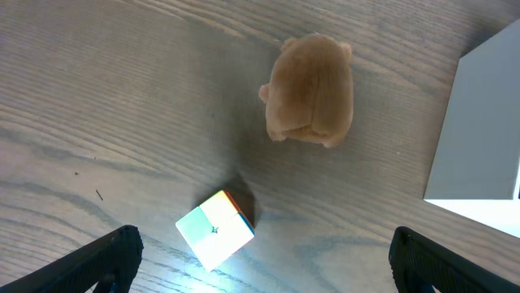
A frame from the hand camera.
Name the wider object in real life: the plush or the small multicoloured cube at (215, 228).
The plush
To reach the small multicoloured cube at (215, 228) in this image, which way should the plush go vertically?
Down
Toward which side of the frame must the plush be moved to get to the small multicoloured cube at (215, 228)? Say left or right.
Left
